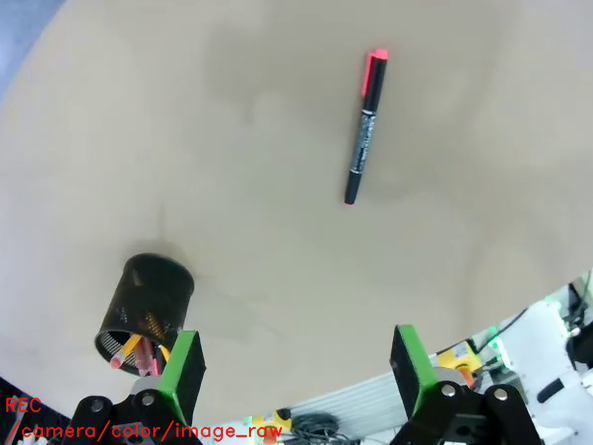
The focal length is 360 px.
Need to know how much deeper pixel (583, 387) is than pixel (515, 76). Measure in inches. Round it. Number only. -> 8
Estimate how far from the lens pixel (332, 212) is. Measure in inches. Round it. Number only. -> 13
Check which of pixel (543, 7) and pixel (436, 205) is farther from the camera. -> pixel (436, 205)
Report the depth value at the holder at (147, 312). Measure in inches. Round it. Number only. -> 12
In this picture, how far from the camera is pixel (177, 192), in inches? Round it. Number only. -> 12
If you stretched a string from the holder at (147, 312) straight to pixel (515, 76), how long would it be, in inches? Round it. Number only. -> 15
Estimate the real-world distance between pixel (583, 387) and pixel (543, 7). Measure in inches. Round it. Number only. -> 25
